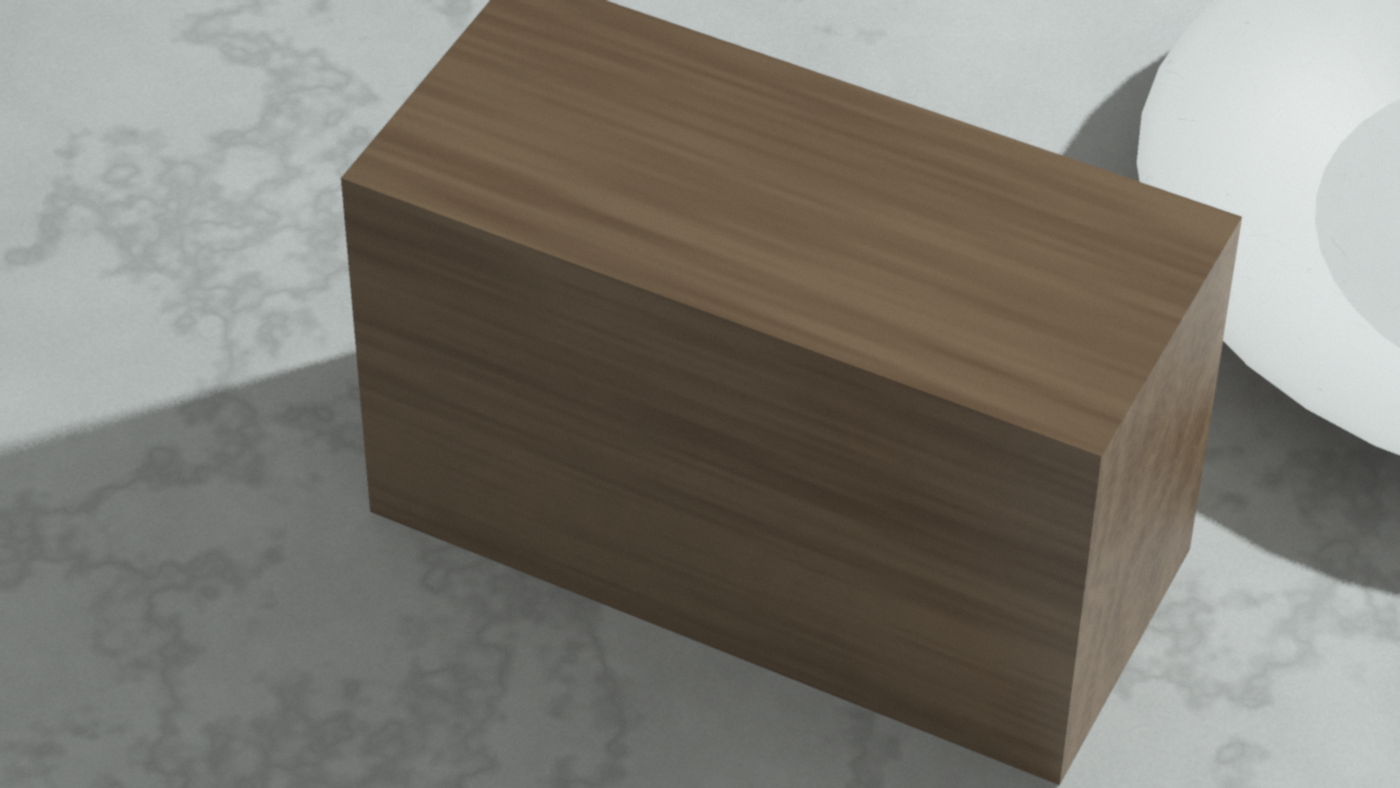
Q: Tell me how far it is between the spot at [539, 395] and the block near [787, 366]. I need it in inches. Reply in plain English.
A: The spot at [539, 395] and the block near [787, 366] are 2.2 inches apart.
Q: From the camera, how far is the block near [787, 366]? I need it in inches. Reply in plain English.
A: Along the camera's viewing axis, the block near [787, 366] is 23.5 inches out.
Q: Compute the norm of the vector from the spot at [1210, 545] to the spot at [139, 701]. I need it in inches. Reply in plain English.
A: The vector from the spot at [1210, 545] to the spot at [139, 701] has a length of 7.7 inches.
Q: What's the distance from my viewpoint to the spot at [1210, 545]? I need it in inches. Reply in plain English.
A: The distance between the camera and the spot at [1210, 545] comes out to 26.6 inches.
